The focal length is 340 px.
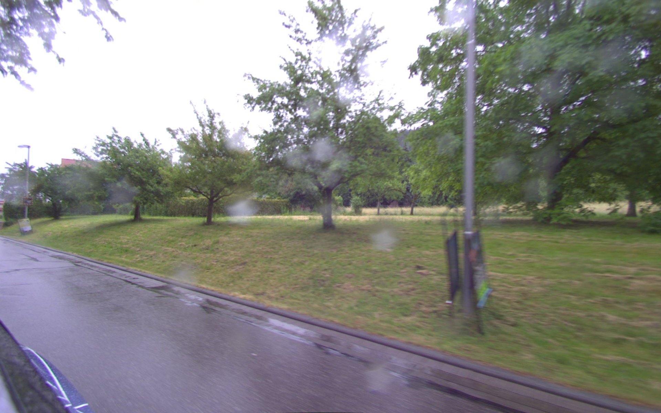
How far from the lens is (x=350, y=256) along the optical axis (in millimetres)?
7741

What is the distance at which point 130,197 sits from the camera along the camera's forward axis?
64.3ft

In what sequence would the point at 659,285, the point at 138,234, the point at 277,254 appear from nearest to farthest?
the point at 659,285 < the point at 277,254 < the point at 138,234

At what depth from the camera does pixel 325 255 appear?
26.9ft

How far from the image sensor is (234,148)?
14565 millimetres

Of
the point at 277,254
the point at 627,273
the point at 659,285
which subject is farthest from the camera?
the point at 277,254

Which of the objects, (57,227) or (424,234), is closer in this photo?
(424,234)

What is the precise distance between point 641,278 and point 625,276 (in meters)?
0.18

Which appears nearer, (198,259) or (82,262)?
(198,259)

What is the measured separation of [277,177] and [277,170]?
1.38 metres

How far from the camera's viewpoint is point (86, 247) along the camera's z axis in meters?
14.7

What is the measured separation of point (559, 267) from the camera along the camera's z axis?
564 cm

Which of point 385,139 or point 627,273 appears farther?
point 385,139

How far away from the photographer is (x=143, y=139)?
71.9 ft

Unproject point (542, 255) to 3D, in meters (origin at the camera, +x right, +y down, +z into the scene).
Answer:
(3.97, 0.89, 6.30)

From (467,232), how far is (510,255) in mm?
2526

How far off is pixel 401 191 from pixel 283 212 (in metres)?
10.7

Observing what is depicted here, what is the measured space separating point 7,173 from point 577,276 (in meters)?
40.2

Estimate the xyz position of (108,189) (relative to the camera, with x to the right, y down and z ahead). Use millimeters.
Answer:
(-12411, -880, 19680)

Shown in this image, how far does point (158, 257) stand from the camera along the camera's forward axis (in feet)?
36.6

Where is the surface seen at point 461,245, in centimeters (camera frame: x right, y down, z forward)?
(301, 87, 760)

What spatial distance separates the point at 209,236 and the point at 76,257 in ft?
16.1

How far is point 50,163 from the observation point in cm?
3238
